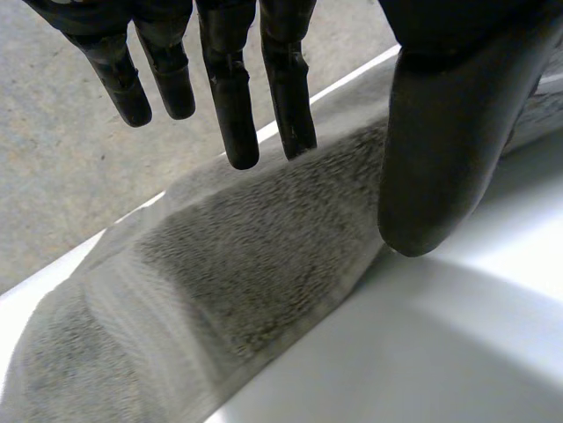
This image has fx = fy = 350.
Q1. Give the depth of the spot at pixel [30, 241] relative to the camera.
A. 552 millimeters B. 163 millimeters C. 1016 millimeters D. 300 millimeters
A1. A. 552 millimeters

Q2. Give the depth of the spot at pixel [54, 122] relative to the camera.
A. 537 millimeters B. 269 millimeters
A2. A. 537 millimeters

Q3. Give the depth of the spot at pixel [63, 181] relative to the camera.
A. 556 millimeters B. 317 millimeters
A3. A. 556 millimeters

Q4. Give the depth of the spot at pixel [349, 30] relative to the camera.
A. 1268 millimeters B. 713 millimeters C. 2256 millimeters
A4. B. 713 millimeters

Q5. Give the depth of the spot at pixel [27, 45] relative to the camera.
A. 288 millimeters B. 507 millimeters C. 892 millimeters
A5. B. 507 millimeters

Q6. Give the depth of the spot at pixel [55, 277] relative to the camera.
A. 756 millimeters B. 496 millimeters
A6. B. 496 millimeters

